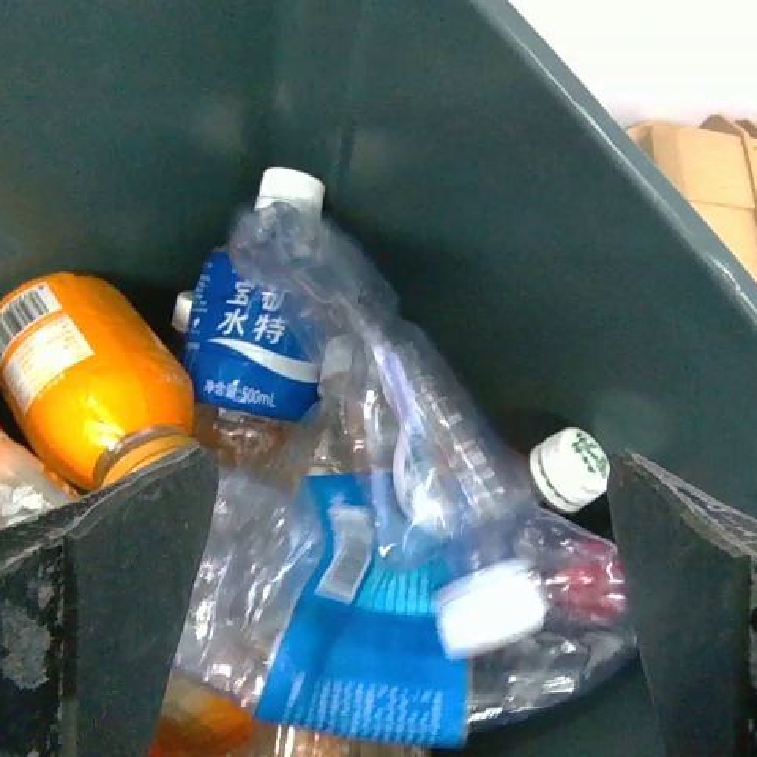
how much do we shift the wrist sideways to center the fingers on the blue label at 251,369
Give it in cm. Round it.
Left 8 centimetres.

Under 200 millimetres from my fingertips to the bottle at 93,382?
Yes.

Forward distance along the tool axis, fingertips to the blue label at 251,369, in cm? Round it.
11 centimetres.

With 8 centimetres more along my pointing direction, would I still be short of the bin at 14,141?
Yes.

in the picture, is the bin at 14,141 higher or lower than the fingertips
Higher.

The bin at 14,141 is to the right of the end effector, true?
No.

